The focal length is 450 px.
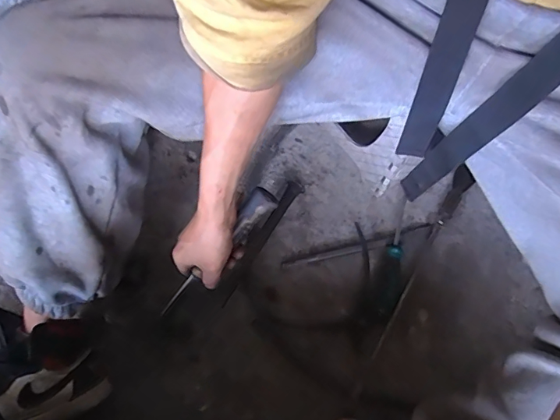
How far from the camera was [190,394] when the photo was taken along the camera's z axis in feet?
2.13

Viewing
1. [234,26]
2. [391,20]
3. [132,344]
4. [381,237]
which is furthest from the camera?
[381,237]

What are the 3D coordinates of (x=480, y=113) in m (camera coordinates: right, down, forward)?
(0.186, -0.089, 0.434)

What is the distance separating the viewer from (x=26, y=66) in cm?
40.2

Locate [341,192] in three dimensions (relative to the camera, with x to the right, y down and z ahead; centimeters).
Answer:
(10.3, -2.9, 76.7)

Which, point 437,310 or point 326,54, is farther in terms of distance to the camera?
point 437,310

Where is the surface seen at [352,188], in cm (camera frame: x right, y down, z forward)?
(12.1, -3.4, 76.9)

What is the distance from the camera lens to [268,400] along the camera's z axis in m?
0.66

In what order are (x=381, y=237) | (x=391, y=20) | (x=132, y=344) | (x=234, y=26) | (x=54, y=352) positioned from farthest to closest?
(x=381, y=237) > (x=132, y=344) > (x=54, y=352) > (x=391, y=20) > (x=234, y=26)

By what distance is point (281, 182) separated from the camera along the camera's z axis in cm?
76.6

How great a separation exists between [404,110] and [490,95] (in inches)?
3.05

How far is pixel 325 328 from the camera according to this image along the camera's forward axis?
695mm

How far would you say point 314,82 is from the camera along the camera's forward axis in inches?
18.58

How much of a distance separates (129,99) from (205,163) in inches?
3.80

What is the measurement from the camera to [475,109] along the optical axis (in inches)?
17.14

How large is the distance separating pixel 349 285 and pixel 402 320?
9.5 cm

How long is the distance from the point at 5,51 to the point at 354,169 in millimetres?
532

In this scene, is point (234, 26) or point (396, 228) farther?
point (396, 228)

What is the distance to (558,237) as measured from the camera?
44.1 centimetres

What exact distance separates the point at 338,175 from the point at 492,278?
0.30m

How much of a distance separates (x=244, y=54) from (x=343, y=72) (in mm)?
124

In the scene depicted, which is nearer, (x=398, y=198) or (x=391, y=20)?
(x=391, y=20)

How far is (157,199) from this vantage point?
0.74m
